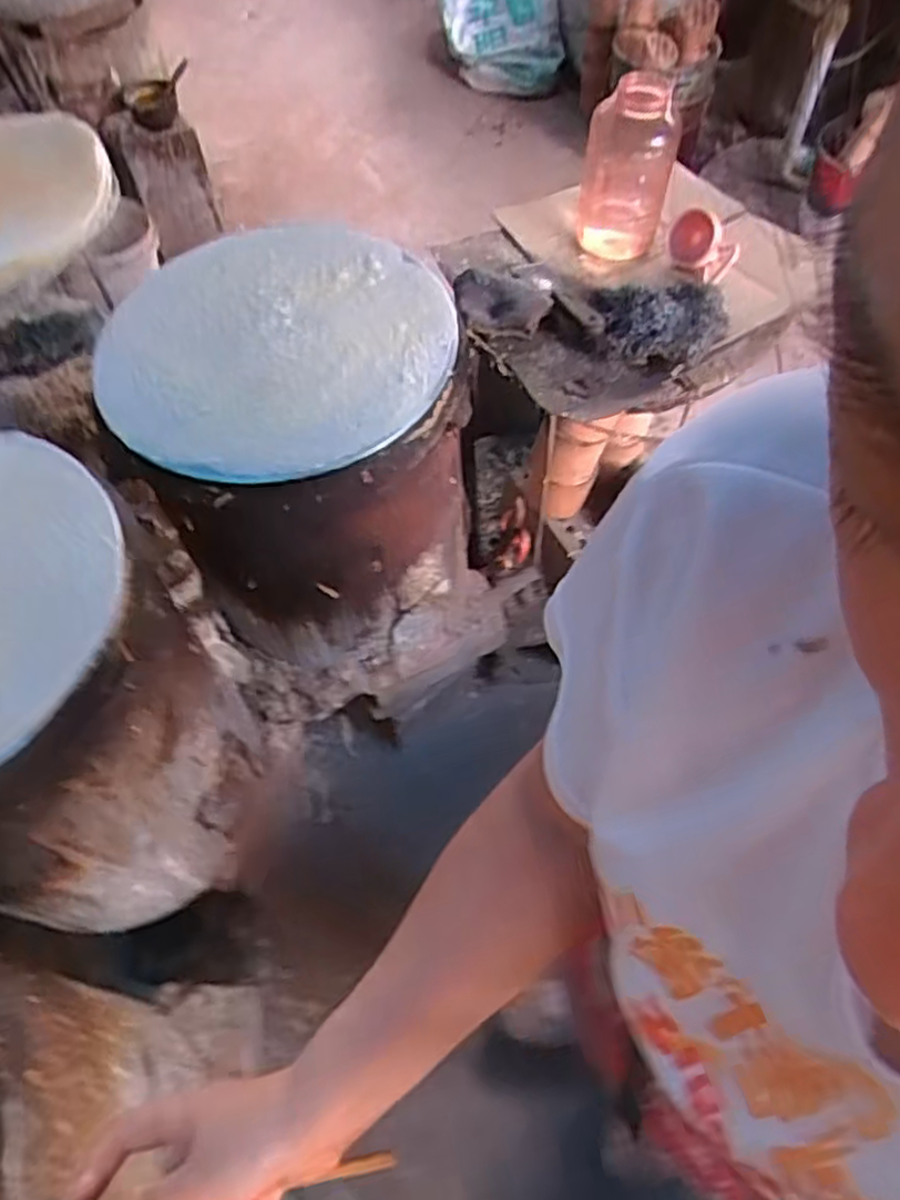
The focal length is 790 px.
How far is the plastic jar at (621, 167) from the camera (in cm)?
100.0
